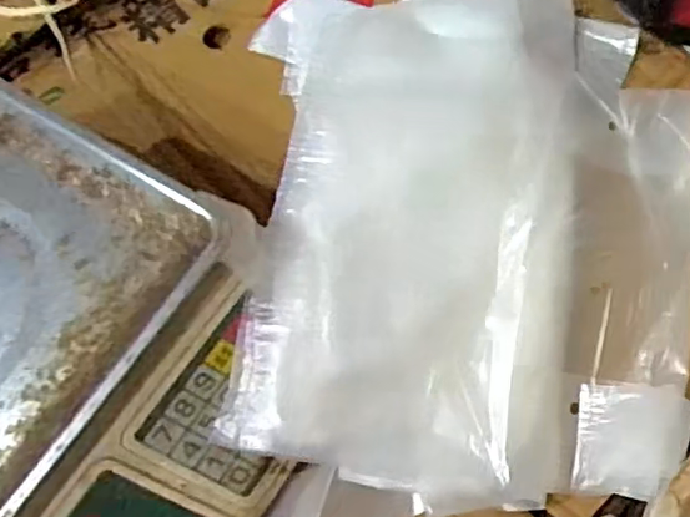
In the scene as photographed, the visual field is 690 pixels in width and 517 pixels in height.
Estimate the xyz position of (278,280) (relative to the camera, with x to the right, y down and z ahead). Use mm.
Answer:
(-33, 13, 445)

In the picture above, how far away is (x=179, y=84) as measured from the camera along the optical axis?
61.2cm

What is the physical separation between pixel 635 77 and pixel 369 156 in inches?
8.37

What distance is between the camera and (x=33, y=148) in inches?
18.82

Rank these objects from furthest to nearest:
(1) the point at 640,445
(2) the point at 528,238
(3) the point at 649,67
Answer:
(3) the point at 649,67
(2) the point at 528,238
(1) the point at 640,445

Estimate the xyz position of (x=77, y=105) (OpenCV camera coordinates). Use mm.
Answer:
(-190, -116, 619)

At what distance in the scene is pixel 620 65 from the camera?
20.29 inches

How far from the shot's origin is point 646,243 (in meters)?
0.458

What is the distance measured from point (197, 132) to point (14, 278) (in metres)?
0.178

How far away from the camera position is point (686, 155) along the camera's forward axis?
1.555 ft

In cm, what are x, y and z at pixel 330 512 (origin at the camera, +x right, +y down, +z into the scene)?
(-0.5, 15.1, 45.3)

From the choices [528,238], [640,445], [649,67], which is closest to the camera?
[640,445]

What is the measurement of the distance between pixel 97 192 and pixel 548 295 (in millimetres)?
265

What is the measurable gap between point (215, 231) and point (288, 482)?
0.161m

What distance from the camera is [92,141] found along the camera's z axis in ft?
1.519

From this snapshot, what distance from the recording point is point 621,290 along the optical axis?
44.6 cm

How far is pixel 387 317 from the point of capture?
0.448 meters

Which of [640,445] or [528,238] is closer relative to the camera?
[640,445]

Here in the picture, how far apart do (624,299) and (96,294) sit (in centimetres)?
30.2

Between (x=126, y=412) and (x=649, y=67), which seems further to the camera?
(x=649, y=67)

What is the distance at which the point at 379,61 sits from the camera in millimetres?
493

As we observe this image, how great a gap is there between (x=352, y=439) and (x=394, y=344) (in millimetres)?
59

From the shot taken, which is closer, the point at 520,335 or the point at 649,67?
the point at 520,335
